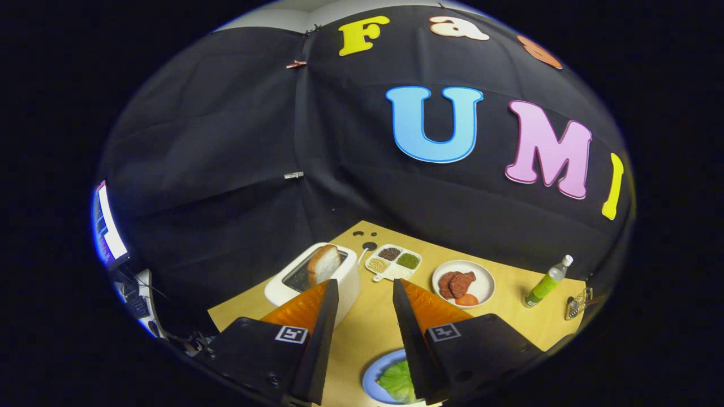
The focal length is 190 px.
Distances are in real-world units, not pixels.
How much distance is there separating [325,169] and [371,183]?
0.269 meters

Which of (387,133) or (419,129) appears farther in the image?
(387,133)

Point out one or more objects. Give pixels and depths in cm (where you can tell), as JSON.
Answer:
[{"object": "tan bread slice", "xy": [323, 264], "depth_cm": 31.4}, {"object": "white toaster", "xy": [348, 282], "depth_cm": 36.0}, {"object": "blue plate", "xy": [371, 377]}]

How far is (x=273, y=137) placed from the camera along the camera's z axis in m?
0.719

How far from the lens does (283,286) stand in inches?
11.53

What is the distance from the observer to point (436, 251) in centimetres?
62.5

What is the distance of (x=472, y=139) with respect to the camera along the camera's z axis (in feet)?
1.528

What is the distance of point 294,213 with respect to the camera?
0.950 m

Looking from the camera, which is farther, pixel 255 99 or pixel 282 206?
pixel 282 206

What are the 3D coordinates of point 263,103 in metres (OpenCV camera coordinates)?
(-0.470, -0.563, 0.606)

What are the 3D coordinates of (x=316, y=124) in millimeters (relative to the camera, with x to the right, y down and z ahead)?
(-247, -485, 787)

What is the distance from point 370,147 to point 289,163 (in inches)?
16.54

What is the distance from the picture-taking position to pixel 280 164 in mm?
798

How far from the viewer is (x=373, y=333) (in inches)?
13.41

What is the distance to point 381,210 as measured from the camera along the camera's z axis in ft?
2.668

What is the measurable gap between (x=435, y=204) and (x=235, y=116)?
920mm

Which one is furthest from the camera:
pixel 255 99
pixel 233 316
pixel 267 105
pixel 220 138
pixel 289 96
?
pixel 289 96

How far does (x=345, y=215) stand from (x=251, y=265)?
596 mm
